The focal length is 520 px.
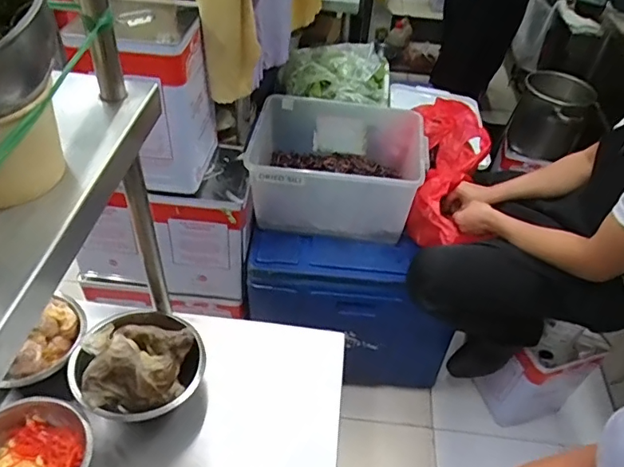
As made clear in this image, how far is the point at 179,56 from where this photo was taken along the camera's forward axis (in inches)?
39.21

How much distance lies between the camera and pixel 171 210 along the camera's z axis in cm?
125.0

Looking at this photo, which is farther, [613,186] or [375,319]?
[375,319]

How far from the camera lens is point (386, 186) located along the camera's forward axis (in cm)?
122.2

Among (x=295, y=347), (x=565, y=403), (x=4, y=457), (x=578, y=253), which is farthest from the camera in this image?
(x=565, y=403)

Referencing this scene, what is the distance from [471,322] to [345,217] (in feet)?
1.335

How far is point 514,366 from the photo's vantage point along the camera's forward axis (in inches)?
62.86

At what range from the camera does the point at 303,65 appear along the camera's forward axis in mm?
1738

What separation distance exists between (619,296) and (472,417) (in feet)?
2.449

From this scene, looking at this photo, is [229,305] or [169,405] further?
[229,305]

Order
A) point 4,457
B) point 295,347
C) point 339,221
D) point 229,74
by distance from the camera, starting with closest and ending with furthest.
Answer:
point 4,457 < point 295,347 < point 229,74 < point 339,221

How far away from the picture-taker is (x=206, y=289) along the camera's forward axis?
145.5 cm

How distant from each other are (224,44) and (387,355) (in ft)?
3.274

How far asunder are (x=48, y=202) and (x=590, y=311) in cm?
112.8

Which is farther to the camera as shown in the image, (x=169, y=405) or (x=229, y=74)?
(x=229, y=74)

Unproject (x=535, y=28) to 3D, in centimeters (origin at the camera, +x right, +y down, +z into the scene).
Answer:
(89.5, -82.2, 206.2)

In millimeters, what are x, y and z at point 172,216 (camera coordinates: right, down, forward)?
(-341, -42, 1261)

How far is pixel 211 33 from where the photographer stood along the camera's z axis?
1129mm

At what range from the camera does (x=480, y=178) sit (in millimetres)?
1520

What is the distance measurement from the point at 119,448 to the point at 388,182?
0.795 metres

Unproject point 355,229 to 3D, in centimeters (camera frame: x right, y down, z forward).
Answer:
(11.8, -1.0, 140.2)

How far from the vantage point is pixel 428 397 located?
1.705 m

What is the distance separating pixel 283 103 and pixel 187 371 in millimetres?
941
